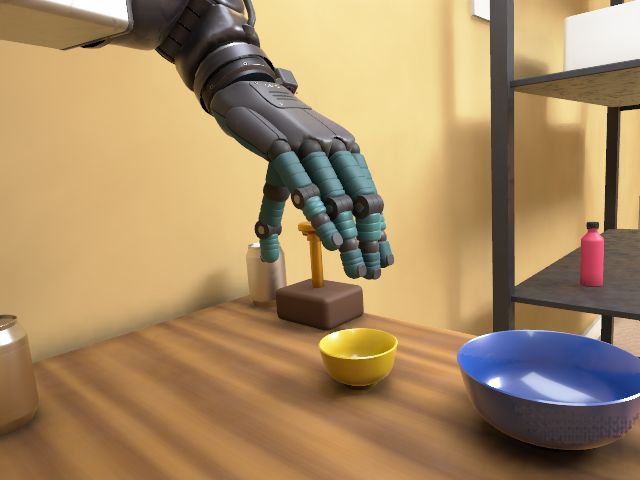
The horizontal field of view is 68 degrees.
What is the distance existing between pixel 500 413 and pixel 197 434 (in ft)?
0.778

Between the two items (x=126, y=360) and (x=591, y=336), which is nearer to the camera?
(x=126, y=360)

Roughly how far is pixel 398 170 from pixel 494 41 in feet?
1.410

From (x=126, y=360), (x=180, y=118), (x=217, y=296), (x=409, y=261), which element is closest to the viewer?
(x=126, y=360)

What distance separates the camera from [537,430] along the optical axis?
1.004 feet

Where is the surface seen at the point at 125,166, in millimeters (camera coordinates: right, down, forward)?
(-267, -101, 645)

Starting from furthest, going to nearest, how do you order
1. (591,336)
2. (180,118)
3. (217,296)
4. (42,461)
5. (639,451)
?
1. (591,336)
2. (217,296)
3. (180,118)
4. (42,461)
5. (639,451)

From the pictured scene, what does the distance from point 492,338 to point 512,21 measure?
106.5 centimetres

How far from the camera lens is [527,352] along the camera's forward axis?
0.411 m

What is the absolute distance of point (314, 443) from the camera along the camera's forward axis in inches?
14.29

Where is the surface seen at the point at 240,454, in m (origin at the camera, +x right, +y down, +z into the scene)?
(-0.060, 0.162, 0.355)

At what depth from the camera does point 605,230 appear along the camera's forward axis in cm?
220.2

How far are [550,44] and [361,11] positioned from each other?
121.1 cm

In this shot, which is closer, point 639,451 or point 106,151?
point 639,451

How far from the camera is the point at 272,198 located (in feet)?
1.255

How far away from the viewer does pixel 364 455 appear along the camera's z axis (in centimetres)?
34.4

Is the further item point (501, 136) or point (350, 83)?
point (501, 136)

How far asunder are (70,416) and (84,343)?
0.679 feet

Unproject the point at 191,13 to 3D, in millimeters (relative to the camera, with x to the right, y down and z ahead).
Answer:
(-101, -177, 368)

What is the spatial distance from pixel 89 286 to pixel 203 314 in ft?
0.541

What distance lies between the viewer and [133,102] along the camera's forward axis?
648mm

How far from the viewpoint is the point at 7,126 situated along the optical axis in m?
0.542

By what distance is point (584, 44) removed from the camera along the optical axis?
4.735 ft
